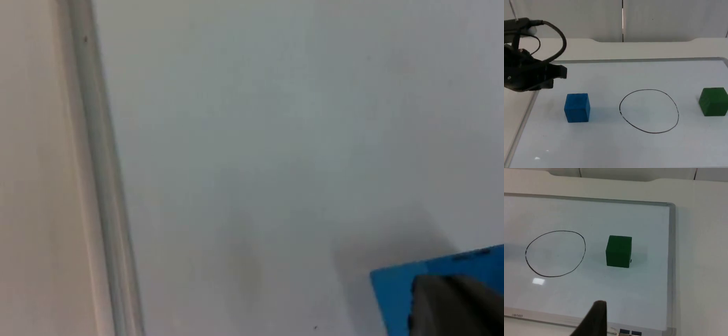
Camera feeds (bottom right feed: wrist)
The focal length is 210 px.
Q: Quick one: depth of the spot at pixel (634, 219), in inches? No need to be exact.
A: Approximately 22 inches.
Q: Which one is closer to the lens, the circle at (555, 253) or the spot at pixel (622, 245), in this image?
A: The spot at pixel (622, 245).
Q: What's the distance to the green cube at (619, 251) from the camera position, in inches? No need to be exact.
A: Approximately 17 inches.
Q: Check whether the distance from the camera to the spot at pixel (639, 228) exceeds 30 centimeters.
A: Yep.
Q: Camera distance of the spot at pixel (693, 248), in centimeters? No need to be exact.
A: Approximately 49 centimeters.
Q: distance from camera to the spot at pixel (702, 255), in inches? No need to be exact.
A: Approximately 19 inches.
